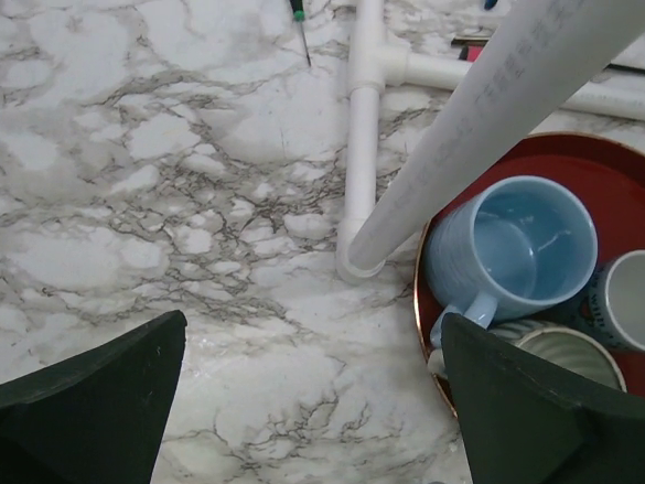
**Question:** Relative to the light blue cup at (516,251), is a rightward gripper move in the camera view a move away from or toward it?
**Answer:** Toward.

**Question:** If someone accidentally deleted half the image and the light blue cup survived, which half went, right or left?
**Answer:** Left.

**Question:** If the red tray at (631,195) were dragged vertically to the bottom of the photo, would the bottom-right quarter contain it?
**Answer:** Yes.

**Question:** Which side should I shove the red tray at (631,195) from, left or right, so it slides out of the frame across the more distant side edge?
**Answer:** Right.

